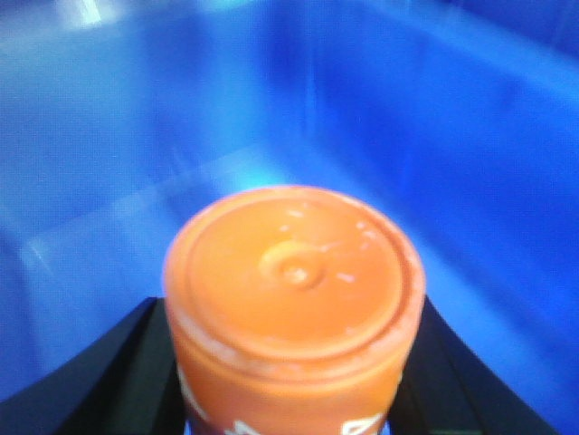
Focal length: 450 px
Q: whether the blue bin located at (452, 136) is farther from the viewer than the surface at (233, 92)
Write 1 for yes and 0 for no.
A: 0
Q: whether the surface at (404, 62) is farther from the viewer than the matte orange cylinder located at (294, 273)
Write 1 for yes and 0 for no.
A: 1
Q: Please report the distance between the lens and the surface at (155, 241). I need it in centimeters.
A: approx. 36.7 centimeters
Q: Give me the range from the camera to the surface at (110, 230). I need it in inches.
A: approx. 14.7 inches
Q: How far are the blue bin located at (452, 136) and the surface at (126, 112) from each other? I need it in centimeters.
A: approx. 23.5 centimeters
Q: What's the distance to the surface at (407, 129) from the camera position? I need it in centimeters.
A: approx. 33.1 centimeters
